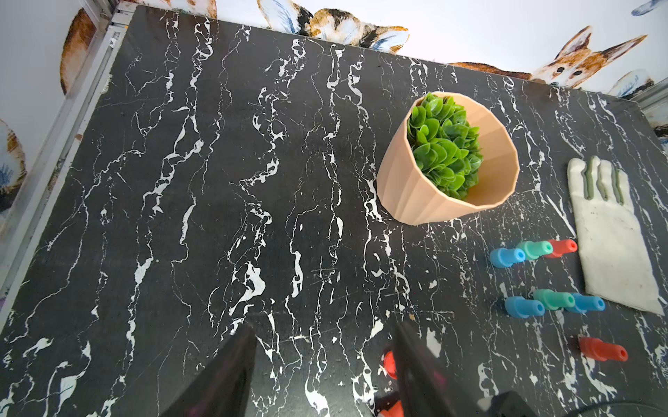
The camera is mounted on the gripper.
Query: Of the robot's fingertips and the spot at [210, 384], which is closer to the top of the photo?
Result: The robot's fingertips
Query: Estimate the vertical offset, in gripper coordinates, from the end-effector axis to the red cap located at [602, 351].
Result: Down by 21.3 centimeters
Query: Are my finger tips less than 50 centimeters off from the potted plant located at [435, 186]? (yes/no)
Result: Yes
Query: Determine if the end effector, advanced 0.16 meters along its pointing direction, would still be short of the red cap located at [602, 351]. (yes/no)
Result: No
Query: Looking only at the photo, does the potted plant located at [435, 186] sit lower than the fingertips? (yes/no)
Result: No
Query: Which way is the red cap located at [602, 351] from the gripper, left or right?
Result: right
